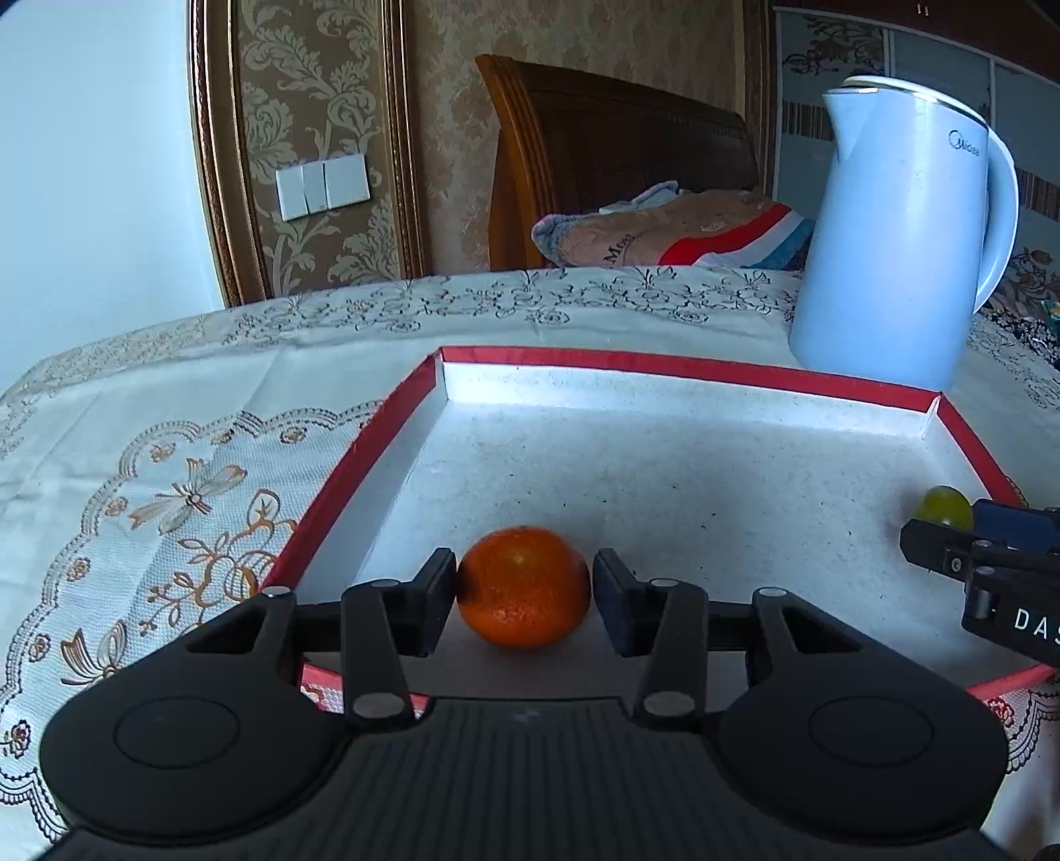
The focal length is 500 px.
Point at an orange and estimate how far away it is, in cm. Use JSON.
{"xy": [524, 577], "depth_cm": 14.7}
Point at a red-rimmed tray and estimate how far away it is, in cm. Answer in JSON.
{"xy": [663, 365], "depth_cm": 25.9}
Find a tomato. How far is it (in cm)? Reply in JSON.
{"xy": [945, 505], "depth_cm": 16.2}
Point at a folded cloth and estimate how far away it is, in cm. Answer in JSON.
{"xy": [670, 229], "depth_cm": 102.4}
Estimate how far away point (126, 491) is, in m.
0.230
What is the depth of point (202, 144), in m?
0.524
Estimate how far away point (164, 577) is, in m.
0.180
